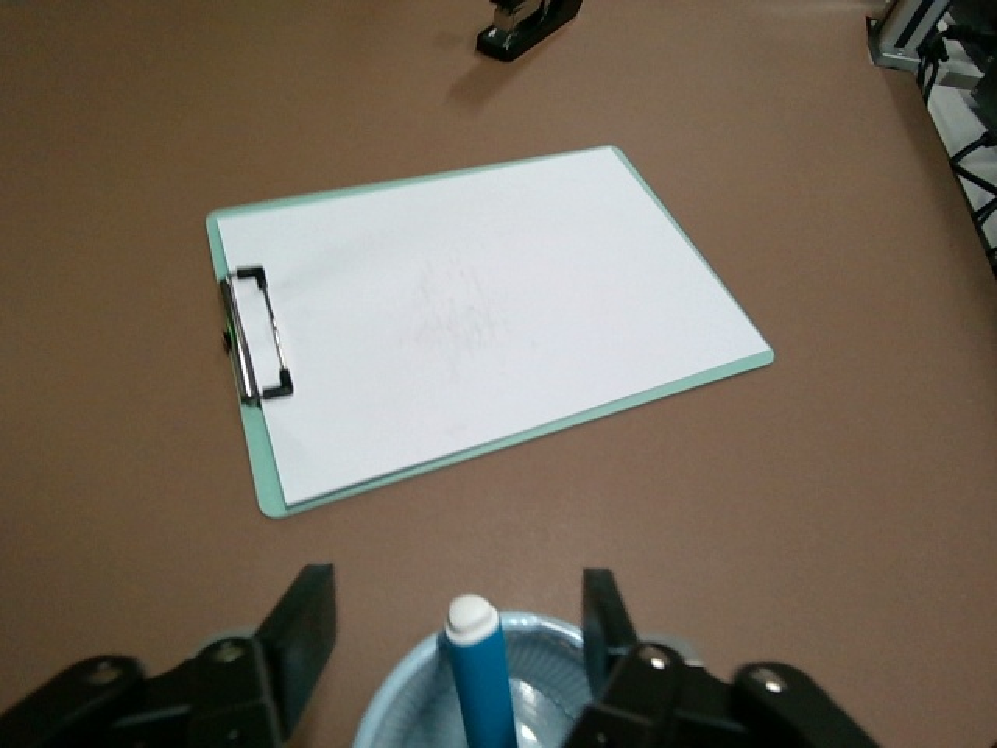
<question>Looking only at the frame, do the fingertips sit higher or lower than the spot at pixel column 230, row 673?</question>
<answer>Higher</answer>
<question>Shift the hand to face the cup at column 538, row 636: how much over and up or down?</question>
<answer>Right: 2.2 cm, down: 2.1 cm</answer>
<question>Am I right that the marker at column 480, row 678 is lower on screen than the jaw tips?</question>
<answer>Yes</answer>
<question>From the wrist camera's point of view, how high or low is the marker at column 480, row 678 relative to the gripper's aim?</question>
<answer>Down: 2.1 cm</answer>
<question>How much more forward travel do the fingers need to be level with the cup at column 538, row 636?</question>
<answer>About 1.5 cm</answer>
